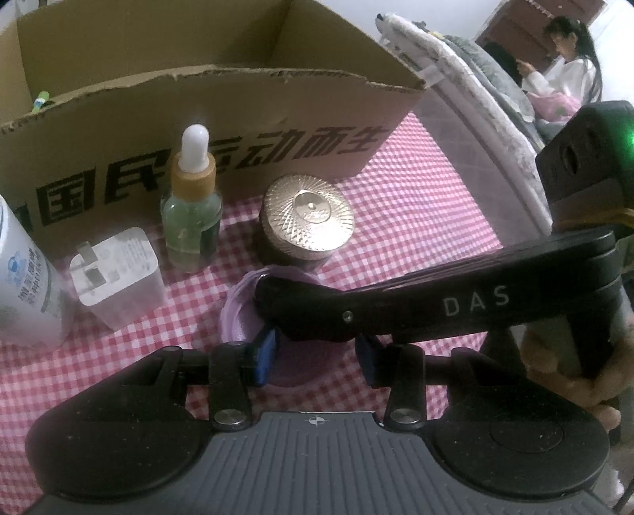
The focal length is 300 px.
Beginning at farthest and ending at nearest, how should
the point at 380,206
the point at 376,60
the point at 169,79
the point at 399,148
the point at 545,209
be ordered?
the point at 545,209 → the point at 399,148 → the point at 380,206 → the point at 376,60 → the point at 169,79

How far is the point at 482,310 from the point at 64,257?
8.31 inches

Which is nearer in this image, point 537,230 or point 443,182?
point 443,182

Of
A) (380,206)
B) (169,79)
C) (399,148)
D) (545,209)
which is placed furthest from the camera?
(545,209)

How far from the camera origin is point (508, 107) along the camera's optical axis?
50.7 centimetres

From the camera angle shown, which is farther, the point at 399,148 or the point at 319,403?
the point at 399,148

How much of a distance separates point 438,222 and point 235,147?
0.215m

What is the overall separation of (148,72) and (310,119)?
8.96 inches

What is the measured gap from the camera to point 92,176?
4.04 inches

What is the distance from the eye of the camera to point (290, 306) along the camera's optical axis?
13.6 centimetres

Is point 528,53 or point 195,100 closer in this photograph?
point 195,100

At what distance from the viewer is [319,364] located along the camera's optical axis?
0.147 meters

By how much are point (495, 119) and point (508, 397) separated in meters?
0.597

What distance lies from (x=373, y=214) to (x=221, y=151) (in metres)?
0.142

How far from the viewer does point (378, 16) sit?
1.985 ft

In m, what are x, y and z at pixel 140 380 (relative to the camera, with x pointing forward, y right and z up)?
(0.072, -0.053, -0.036)

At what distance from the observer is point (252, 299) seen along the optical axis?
0.157 meters

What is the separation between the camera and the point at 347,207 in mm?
181

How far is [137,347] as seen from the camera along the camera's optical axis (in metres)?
0.137

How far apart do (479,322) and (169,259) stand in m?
0.165

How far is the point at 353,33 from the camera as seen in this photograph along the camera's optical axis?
19.8cm

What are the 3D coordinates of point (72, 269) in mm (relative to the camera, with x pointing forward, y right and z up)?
(100, -111, -4)

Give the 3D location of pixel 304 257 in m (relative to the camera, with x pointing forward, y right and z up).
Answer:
(0.163, -0.008, 0.002)
